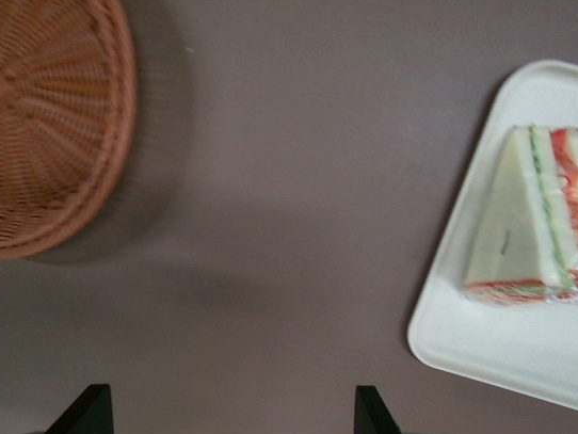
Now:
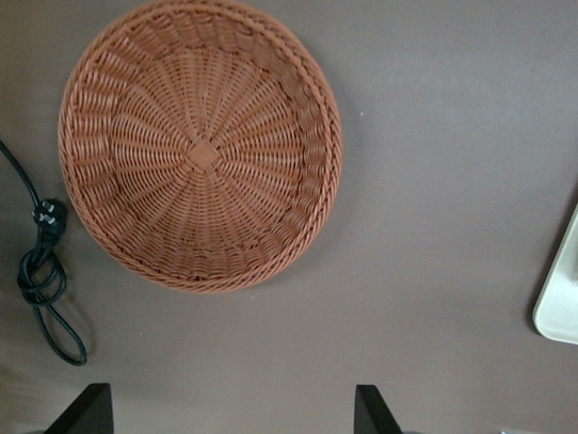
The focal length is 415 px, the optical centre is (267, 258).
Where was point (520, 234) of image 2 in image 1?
[391, 222]
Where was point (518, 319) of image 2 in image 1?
[391, 335]
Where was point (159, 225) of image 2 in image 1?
out of view
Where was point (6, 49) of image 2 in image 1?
out of view
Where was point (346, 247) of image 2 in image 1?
[173, 222]
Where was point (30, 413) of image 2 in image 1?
out of view
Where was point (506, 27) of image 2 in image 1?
out of view
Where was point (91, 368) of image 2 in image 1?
out of view
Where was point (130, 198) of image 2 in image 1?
out of view
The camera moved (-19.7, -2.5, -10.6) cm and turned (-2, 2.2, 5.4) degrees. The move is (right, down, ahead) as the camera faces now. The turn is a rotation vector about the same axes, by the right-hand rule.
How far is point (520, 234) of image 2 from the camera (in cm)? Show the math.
In image 1: (391, 222)
Lens distortion: small
Corrected for the turn = (391, 222) rotated by (2, -2.2, -5.4) degrees = (370, 197)
Parallax in x = 370 - 520 = -150 px
Pixels from centre = 370 - 267 = 103 px
Depth = (focal length * move right - pixels from centre * move ahead) / parallax = (415 * (-19.7) - 103 * (-10.6)) / (-150) = (-8175.5 - (-1091.8)) / (-150) = -7083.7 / (-150) = 47.2 cm
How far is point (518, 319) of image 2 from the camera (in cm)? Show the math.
In image 1: (391, 335)
Lens distortion: small
Corrected for the turn = (391, 335) rotated by (2, -2.2, -5.4) degrees = (379, 308)
Parallax in x = 379 - 518 = -139 px
Pixels from centre = 379 - 267 = 112 px
Depth = (focal length * move right - pixels from centre * move ahead) / parallax = (415 * (-19.7) - 112 * (-10.6)) / (-139) = (-8175.5 - (-1187.2)) / (-139) = -6988.3 / (-139) = 50.3 cm
